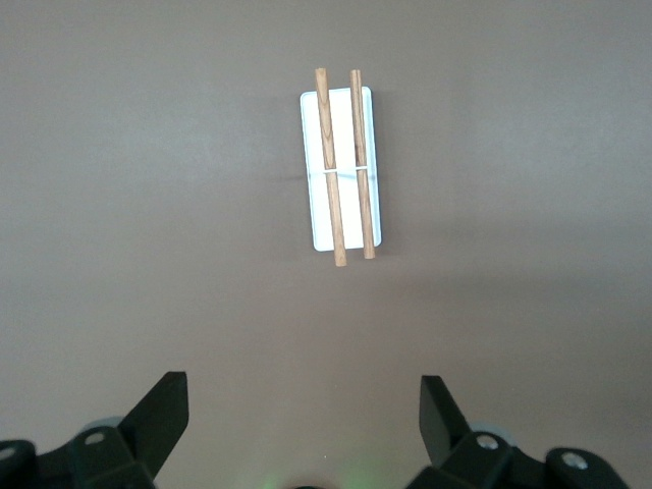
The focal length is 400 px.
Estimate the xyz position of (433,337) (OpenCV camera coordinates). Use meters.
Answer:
(0.172, 0.147, 0.652)

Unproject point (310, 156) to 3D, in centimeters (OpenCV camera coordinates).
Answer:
(-2.9, -14.1, 60.0)

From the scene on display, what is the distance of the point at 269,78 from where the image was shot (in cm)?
59.0

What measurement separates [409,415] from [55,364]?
612mm

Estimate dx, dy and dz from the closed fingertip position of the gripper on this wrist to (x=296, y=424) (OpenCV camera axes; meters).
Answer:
(-0.046, 0.242, 0.517)

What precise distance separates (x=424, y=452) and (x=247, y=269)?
1.454 ft

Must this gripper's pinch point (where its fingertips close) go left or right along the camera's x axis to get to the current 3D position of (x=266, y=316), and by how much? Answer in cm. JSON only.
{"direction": "left", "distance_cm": 9.3}

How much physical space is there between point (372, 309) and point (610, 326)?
1.289ft

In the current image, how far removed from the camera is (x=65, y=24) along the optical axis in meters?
0.58

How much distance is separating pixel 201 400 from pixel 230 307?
179 mm

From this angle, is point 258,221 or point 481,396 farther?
point 481,396

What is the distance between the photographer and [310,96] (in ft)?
1.93

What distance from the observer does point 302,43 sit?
0.58 metres

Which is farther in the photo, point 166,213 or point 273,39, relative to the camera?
point 166,213

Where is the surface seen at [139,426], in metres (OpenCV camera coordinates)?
(-0.056, 0.052, 0.114)

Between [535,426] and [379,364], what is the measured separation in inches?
11.55

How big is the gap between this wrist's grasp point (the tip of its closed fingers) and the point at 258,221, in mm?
484

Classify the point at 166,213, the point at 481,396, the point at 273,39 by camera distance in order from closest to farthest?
the point at 273,39
the point at 166,213
the point at 481,396

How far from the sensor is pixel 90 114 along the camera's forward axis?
0.60m

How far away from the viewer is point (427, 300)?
0.64 m

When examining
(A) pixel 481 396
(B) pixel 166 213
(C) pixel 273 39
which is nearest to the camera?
(C) pixel 273 39

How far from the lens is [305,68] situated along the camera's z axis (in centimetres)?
58.7

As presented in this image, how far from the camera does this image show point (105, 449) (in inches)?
3.92

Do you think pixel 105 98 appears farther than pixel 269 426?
No

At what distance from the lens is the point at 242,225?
62.7 centimetres

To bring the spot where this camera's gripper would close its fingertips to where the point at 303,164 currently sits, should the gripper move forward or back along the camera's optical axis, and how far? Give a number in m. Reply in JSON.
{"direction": "forward", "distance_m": 0.446}

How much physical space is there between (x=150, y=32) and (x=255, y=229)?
1.085 feet
